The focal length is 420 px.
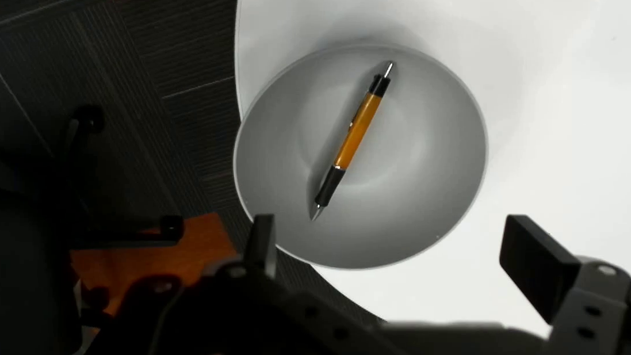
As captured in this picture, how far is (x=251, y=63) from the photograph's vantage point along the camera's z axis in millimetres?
305

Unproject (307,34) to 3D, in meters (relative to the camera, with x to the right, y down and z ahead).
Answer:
(-0.006, -0.102, 0.303)

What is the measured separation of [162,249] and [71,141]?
1.450 feet

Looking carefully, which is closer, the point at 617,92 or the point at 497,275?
the point at 617,92

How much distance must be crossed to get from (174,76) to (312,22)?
84.3cm

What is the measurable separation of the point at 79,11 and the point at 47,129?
332 mm

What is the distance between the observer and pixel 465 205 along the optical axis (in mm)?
308

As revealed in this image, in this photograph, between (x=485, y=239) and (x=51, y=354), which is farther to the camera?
(x=51, y=354)

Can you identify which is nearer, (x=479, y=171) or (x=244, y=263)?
(x=244, y=263)

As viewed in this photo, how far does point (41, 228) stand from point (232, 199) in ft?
1.813

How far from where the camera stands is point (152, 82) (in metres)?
1.058

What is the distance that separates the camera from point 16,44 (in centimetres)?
100.7

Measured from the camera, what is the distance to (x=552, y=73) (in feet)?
1.057

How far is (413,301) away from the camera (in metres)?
0.434

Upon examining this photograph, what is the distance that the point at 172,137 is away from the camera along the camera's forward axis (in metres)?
1.128

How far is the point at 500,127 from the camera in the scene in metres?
0.342

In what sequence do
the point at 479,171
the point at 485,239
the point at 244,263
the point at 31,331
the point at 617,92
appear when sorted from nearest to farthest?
the point at 244,263 < the point at 479,171 < the point at 617,92 < the point at 485,239 < the point at 31,331

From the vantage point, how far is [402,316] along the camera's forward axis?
1.460 ft

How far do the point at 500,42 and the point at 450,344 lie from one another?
0.278 meters

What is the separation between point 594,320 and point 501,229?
0.323 metres

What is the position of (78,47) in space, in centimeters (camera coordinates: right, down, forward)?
(-57.2, -31.4, 101.4)

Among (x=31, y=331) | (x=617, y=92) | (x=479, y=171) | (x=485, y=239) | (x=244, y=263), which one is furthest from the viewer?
(x=31, y=331)

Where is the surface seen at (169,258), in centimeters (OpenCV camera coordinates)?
(-45.5, 25.2, 131.1)
